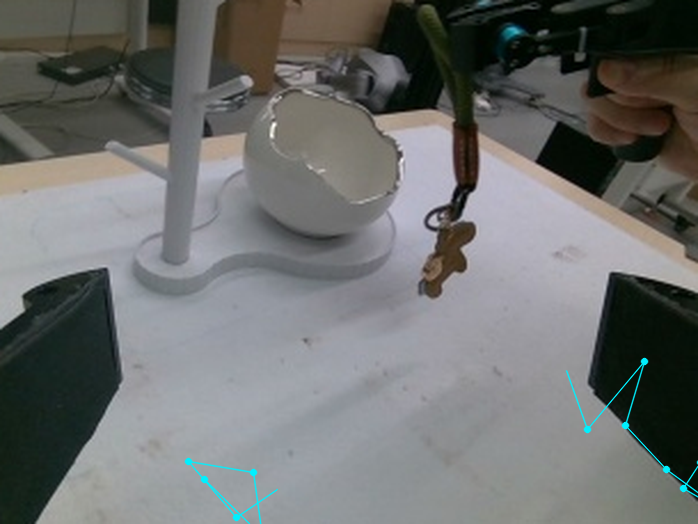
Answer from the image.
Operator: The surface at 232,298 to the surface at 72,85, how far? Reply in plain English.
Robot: About 2.126 m apart.
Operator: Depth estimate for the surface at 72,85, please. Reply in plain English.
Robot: Maybe 2.012 m.
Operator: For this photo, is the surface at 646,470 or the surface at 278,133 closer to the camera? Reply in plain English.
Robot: the surface at 646,470
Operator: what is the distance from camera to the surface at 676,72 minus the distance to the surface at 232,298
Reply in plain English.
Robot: Something like -0.116 m.
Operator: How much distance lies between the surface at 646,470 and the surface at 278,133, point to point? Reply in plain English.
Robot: roughly 0.367 m
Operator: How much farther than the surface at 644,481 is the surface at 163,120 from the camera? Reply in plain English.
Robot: 1.646 m behind.
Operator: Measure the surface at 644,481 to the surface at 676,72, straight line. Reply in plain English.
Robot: Roughly 0.254 m in a straight line.
